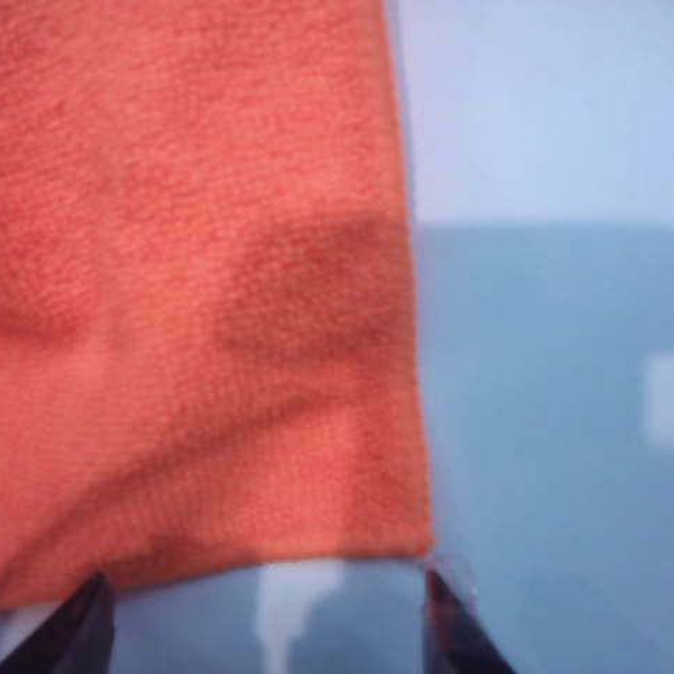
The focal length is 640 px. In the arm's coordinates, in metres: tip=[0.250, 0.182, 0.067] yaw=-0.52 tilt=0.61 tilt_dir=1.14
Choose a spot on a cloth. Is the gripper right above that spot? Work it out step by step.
Cloth: pixel (146, 378)
Where the gripper would land: (294, 537)
Offset right in the picture ≈ -0.024 m
Offset up in the picture ≈ 0.030 m
Picture right, in the arm's axes = (cos(yaw), sin(yaw)) = (cos(-0.52), sin(-0.52)) = (0.868, -0.497)
Picture up, in the arm's axes = (-sin(yaw), cos(yaw)) = (0.497, 0.868)
Move = offset right × picture right + offset up × picture up = -0.024 × (0.868, -0.497) + 0.030 × (0.497, 0.868) = (-0.006, 0.038) m
Goal = tip + move = (0.250, 0.182) + (-0.006, 0.038) = (0.244, 0.220) m
Distance to move = √((-0.006)² + 0.038²) = 0.038 m
Lined up (within 0.02 m)? 0.038 ≥ 0.02, so no
